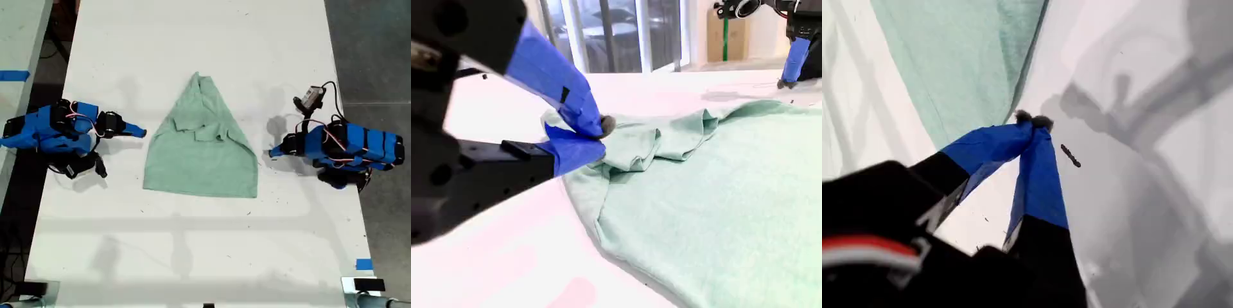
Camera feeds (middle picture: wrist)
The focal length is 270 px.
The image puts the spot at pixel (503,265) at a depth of 5.9 inches.
